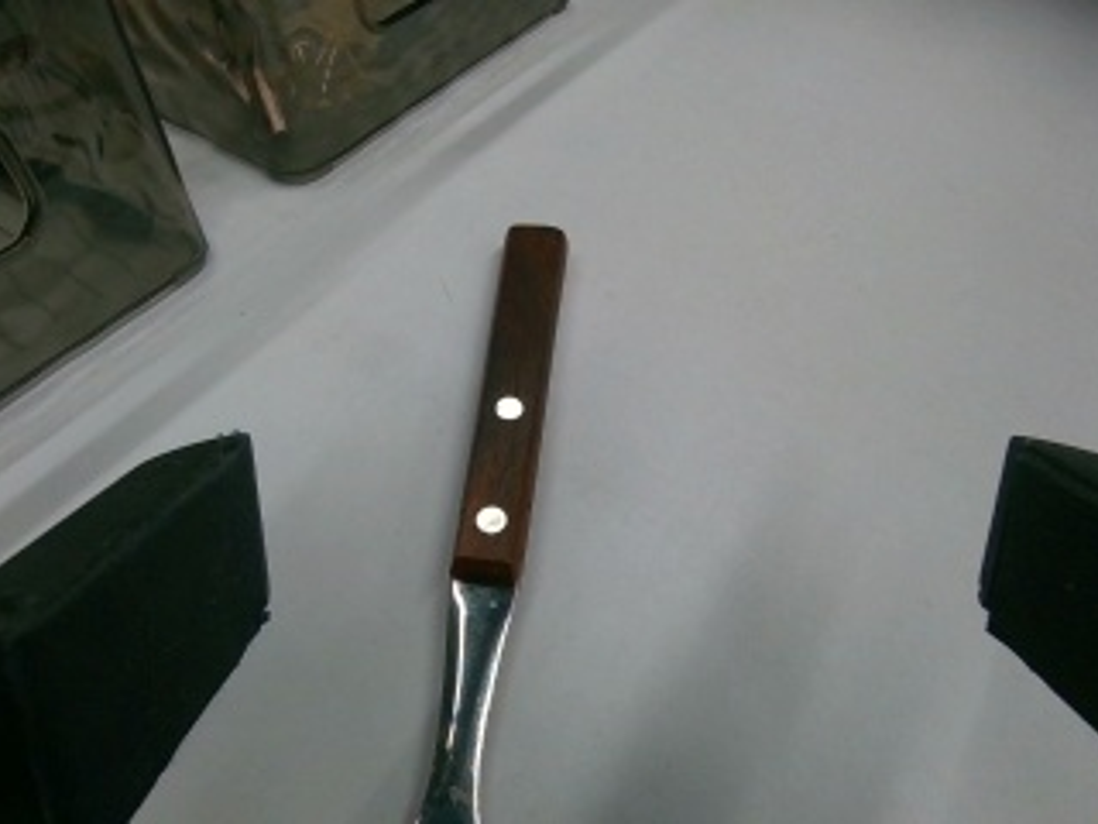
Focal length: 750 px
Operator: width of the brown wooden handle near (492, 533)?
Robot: 0.013 metres
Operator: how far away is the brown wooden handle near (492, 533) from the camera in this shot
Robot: 0.142 metres
